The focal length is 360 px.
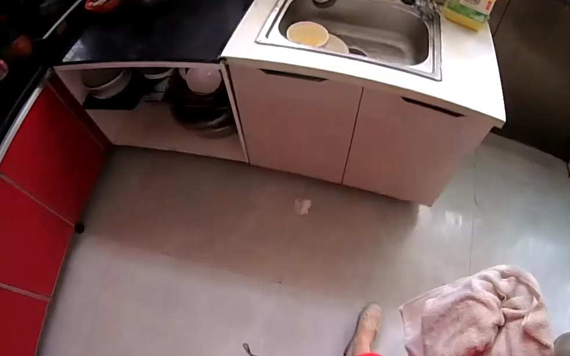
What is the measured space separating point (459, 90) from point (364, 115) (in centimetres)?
30.7

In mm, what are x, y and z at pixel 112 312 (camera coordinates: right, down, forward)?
(-824, 596, 1452)

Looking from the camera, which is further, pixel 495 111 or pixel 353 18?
pixel 353 18

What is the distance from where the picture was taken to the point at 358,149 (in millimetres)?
1237

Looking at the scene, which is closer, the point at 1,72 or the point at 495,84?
the point at 495,84

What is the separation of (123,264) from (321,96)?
3.820 feet

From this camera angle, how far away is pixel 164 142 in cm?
151.4

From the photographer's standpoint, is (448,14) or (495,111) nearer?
(495,111)

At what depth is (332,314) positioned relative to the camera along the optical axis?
135.0 cm

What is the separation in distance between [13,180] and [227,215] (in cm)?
92.3

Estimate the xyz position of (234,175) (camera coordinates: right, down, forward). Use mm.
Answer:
(-224, -15, 1577)

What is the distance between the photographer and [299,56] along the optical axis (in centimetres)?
94.5

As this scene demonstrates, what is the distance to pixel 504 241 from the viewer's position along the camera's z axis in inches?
57.99

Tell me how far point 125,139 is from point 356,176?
1.011 m

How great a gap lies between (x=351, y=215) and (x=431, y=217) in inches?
14.43

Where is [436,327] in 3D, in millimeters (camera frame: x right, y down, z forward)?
(224, 210, 454)

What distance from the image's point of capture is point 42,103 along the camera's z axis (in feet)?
3.660

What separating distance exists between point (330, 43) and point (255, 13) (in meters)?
0.257

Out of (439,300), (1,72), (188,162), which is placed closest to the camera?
(439,300)

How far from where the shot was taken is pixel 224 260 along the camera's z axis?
4.950 ft

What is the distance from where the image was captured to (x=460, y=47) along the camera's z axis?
978 mm

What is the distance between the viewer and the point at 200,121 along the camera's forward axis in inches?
56.51

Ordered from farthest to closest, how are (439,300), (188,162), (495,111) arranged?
(188,162) > (495,111) > (439,300)
